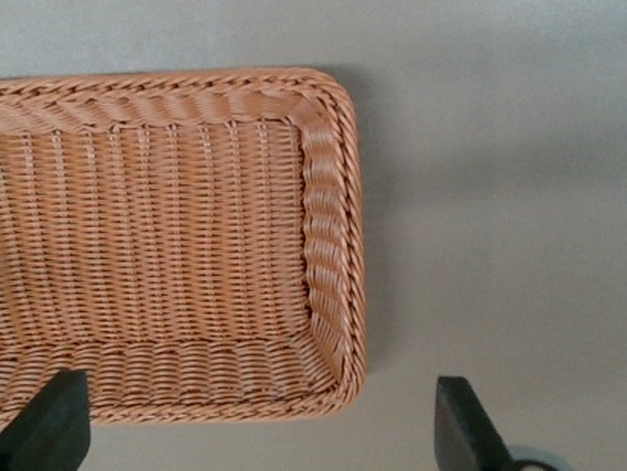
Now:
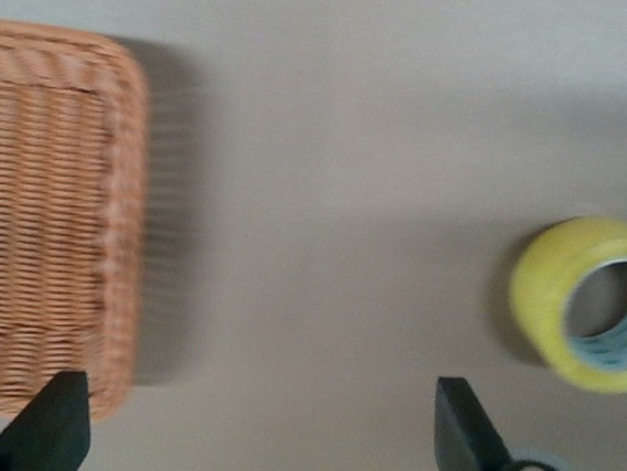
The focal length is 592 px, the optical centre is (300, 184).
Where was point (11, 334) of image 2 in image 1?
[235, 349]
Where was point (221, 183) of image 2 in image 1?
[402, 182]
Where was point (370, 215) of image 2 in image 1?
[540, 188]
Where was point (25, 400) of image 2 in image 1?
[271, 403]
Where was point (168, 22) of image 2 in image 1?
[338, 45]
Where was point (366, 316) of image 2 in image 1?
[546, 279]
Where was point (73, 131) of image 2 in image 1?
[267, 158]
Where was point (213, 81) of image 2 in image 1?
[385, 91]
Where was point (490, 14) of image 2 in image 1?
out of view
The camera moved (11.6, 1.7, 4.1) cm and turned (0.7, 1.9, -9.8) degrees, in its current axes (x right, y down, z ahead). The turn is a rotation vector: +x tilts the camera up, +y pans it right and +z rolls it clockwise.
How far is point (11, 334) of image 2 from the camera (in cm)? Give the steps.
Same point in image 1: (235, 349)
Lens distortion: small
Corrected for the turn = (235, 349) rotated by (-0.7, -1.9, 9.8) degrees = (187, 342)
Shift in x = 187 - 11 = 176 px
Pixels from centre = 187 - 300 = -113 px
Depth = (focal length × move right - pixels from centre × move ahead) / shift = (592 × 11.6 - (-113) × 4.1) / 176 = (6867.2 - (-463.3)) / 176 = 7330.5 / 176 = 41.7 cm
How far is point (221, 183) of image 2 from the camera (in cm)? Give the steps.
Same point in image 1: (402, 182)
Lens distortion: small
Corrected for the turn = (402, 182) rotated by (-0.7, -1.9, 9.8) degrees = (380, 205)
Shift in x = 380 - 221 = 159 px
Pixels from centre = 380 - 300 = 80 px
Depth = (focal length × move right - pixels from centre × move ahead) / shift = (592 × 11.6 - 80 × 4.1) / 159 = (6867.2 - 328) / 159 = 6539.2 / 159 = 41.1 cm
